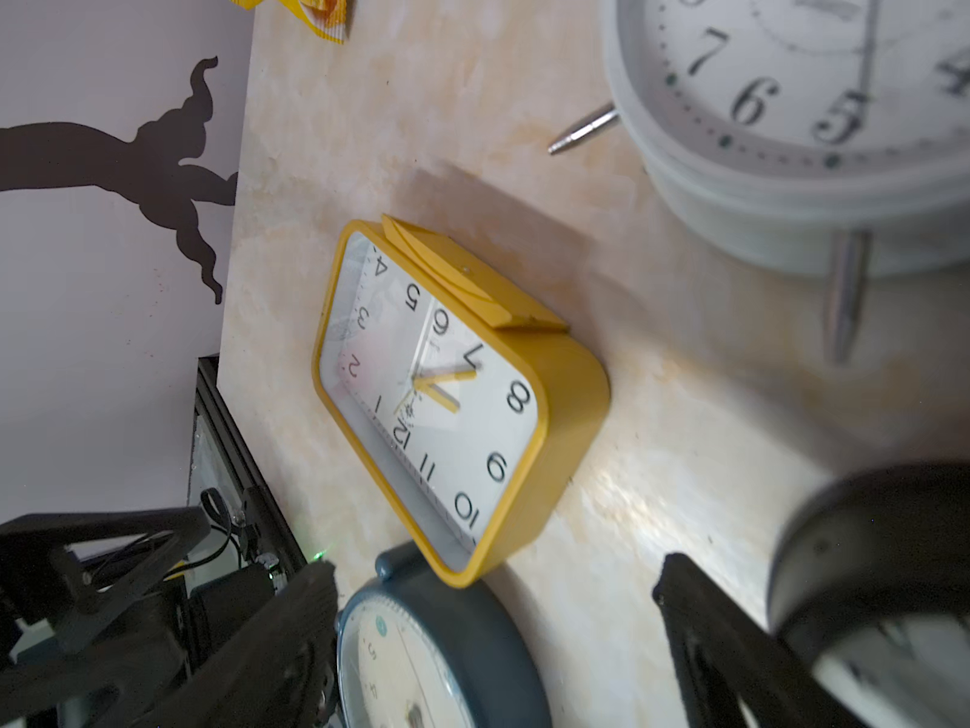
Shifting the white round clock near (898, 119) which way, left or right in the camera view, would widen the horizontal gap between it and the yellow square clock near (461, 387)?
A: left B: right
B
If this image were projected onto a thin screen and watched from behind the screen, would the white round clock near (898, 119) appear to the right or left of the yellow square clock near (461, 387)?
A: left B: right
A
